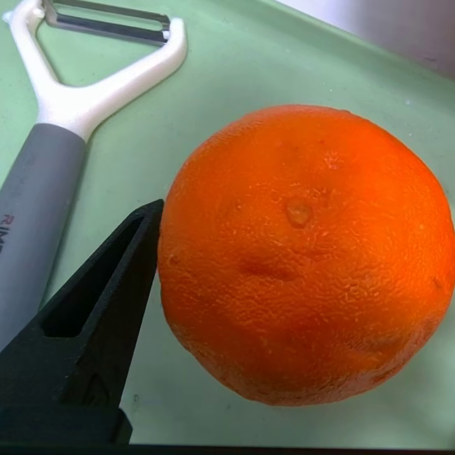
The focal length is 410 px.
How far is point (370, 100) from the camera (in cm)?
16.4
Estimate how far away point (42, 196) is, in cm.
13.0
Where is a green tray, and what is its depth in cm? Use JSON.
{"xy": [271, 57], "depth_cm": 16.6}
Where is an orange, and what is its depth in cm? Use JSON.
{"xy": [307, 253], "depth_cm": 7.4}
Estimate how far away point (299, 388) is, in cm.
8.0
